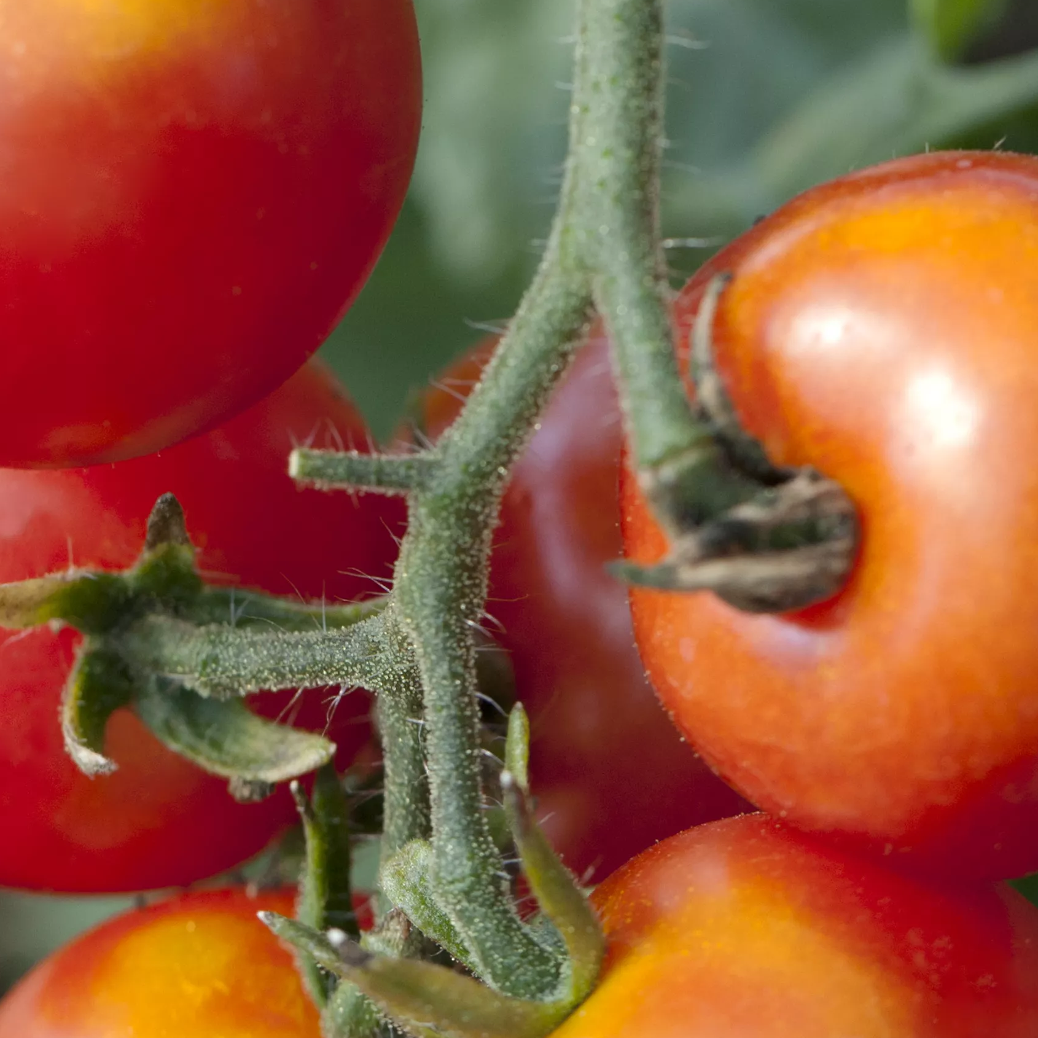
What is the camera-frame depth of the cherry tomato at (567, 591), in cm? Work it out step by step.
Edge pixels: (486, 339), (639, 853)
True span parallel to the image plane ≈ 2.1 cm
Apparent span = √((639 − 486)² + (853 − 339)²) = 536 px
Focal length ≈ 7690 px
Distance = focal length × true span / apparent span = 7690 × 2.1 / 536 = 30.1 cm
